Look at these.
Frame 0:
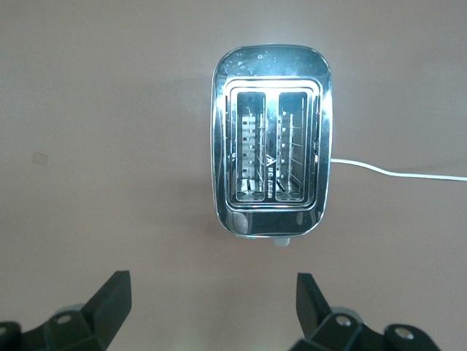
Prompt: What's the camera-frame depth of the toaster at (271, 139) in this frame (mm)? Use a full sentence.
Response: The z-distance from the camera to the toaster at (271, 139) is 367 millimetres.

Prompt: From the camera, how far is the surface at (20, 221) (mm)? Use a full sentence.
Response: The distance from the camera to the surface at (20, 221) comes out to 572 millimetres.

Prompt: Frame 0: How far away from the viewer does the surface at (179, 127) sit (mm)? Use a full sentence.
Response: Seen from the camera, the surface at (179, 127) lies at a depth of 540 millimetres.

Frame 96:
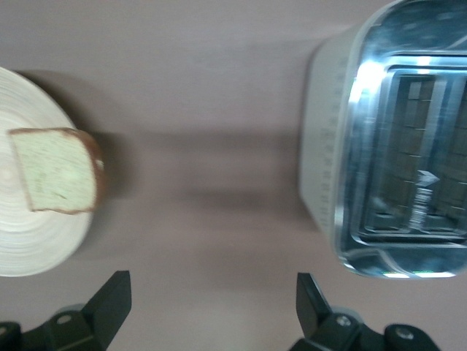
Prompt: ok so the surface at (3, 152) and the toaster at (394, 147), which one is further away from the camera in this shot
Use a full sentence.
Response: In terms of distance to the camera, between the surface at (3, 152) and the toaster at (394, 147) the larger belongs to the surface at (3, 152).

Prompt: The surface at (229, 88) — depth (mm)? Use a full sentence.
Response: The surface at (229, 88) appears at a camera distance of 402 millimetres.

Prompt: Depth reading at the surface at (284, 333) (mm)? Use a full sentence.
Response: The scene depth at the surface at (284, 333) is 528 millimetres.

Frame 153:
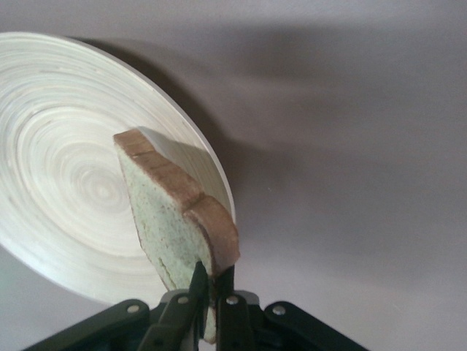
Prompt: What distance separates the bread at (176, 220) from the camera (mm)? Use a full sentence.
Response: The estimated depth of the bread at (176, 220) from the camera is 156 millimetres.

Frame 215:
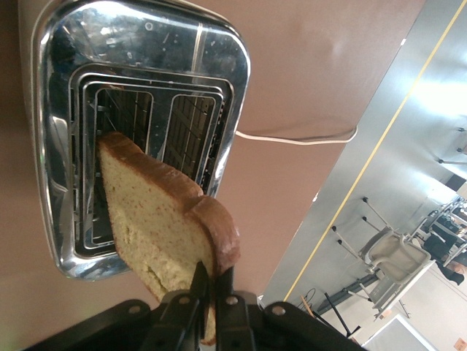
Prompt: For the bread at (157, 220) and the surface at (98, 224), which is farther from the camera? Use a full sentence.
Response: Between the bread at (157, 220) and the surface at (98, 224), the object deeper in the scene is the surface at (98, 224).

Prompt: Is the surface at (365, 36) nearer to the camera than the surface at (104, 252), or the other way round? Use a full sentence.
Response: Measured from the camera, the closer of the surface at (104, 252) and the surface at (365, 36) is the surface at (104, 252).

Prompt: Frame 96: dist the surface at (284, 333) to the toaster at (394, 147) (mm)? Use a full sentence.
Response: distance from the surface at (284, 333) to the toaster at (394, 147) is roughly 429 millimetres

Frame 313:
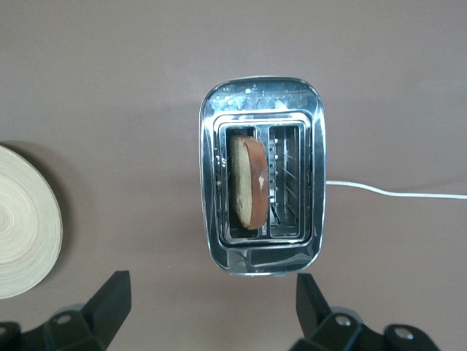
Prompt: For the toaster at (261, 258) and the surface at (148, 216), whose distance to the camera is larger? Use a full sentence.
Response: Between the toaster at (261, 258) and the surface at (148, 216), the greater distance from the camera belongs to the surface at (148, 216).

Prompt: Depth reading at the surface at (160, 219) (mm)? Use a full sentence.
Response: By my estimate, the surface at (160, 219) is 545 millimetres from the camera.

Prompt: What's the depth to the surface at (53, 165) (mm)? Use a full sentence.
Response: The distance from the camera to the surface at (53, 165) is 532 millimetres.

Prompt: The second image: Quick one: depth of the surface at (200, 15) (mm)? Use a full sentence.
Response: The distance from the camera to the surface at (200, 15) comes out to 376 millimetres.

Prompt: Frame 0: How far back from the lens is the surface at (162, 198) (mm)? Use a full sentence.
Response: The distance from the camera to the surface at (162, 198) is 564 millimetres.

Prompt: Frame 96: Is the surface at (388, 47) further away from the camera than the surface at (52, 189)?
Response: no

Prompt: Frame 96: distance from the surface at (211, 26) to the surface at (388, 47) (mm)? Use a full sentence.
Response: The real-world distance between the surface at (211, 26) and the surface at (388, 47) is approximately 245 millimetres.

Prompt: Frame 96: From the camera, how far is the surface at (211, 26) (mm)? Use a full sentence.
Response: The range from the camera to the surface at (211, 26) is 379 millimetres.

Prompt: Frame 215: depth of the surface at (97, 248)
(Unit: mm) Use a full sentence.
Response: In camera coordinates, the surface at (97, 248) has a depth of 248 millimetres.

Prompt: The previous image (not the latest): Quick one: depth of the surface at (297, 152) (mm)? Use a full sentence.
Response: Measured from the camera, the surface at (297, 152) is 657 millimetres away.

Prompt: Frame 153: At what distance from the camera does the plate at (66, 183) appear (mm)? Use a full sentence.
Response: Looking through the camera, the plate at (66, 183) is about 298 millimetres away.

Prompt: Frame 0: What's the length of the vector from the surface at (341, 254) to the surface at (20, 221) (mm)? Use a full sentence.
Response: In the real scene, the surface at (341, 254) and the surface at (20, 221) are separated by 662 millimetres, point to point.

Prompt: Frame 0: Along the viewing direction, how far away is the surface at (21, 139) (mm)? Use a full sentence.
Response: The surface at (21, 139) sits 545 millimetres from the camera.

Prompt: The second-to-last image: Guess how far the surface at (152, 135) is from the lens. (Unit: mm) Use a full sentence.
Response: From where the picture was taken, the surface at (152, 135) is about 217 millimetres away.

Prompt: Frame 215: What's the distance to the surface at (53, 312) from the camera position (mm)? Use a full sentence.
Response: The depth of the surface at (53, 312) is 521 millimetres.

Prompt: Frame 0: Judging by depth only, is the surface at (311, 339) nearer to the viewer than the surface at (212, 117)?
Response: yes

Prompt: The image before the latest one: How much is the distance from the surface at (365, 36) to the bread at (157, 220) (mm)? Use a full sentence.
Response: The surface at (365, 36) and the bread at (157, 220) are 580 millimetres apart.

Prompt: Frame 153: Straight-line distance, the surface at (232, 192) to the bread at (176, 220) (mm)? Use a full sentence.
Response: The segment joining the surface at (232, 192) and the bread at (176, 220) has a length of 126 millimetres.

